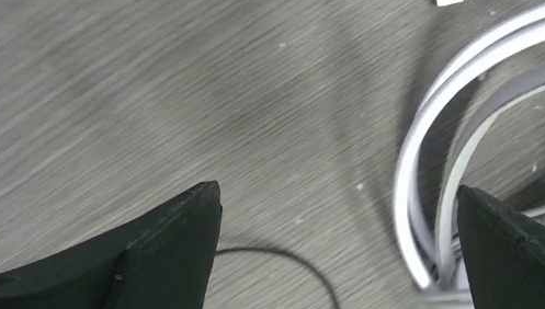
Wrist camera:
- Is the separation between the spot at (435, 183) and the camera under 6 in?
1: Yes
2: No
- 2
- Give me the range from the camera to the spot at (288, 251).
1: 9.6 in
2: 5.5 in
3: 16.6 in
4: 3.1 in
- 1
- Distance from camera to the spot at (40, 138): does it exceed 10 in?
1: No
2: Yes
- 1
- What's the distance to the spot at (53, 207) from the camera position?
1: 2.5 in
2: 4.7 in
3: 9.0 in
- 3
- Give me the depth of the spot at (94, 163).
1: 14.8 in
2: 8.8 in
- 2
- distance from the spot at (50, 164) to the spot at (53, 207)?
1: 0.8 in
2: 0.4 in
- 1
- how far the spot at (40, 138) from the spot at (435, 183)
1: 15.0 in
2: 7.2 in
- 2
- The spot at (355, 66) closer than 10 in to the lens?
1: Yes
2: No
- 1
